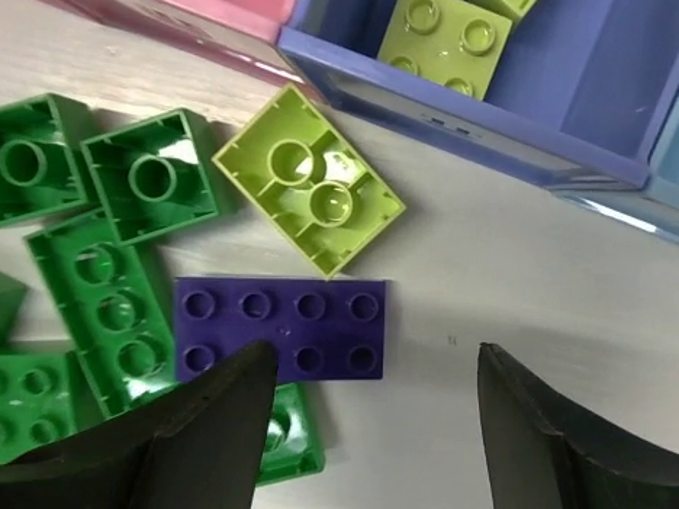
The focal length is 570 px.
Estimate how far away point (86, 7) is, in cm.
16.7
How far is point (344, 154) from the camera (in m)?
0.166
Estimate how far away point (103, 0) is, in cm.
14.9
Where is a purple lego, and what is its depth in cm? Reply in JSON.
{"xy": [327, 325], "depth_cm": 17.3}
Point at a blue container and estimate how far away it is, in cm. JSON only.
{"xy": [594, 64], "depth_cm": 16.9}
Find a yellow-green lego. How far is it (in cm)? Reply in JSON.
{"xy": [446, 41], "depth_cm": 15.4}
